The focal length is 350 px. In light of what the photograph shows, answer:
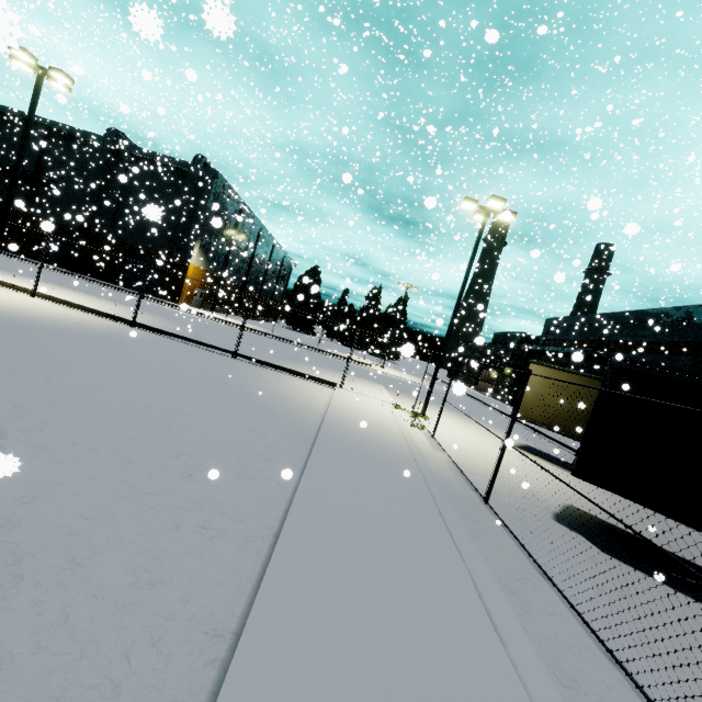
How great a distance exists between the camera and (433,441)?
12.1m

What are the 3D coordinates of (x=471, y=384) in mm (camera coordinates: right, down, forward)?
(19633, 5469, 57375)

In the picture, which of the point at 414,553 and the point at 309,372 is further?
the point at 309,372

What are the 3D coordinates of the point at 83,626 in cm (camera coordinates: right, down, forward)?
(-200, 207, 263)

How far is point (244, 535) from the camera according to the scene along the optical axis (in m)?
4.21

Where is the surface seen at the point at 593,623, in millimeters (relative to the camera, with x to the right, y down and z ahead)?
(3188, 3576, 4605)

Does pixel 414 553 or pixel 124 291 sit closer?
pixel 414 553

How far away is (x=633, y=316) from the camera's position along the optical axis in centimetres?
2767

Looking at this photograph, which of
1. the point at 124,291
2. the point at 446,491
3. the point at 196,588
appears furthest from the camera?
the point at 124,291

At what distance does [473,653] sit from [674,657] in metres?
3.38

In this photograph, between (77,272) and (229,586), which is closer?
(229,586)

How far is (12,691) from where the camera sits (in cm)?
214

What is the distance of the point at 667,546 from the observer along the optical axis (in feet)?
29.4

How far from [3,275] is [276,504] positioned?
24.2 metres

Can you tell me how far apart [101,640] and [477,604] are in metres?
3.66

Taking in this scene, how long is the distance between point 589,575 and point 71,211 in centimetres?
5419

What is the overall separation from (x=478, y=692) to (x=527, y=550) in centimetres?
368

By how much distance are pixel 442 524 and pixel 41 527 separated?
522 cm

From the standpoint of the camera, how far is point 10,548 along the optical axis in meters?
3.09

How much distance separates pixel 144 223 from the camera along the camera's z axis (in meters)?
40.7

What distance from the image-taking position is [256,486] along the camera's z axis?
5461 mm

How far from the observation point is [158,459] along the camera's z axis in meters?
5.38

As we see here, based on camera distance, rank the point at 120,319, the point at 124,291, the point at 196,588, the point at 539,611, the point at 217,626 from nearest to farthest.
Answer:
the point at 217,626 < the point at 196,588 < the point at 539,611 < the point at 120,319 < the point at 124,291
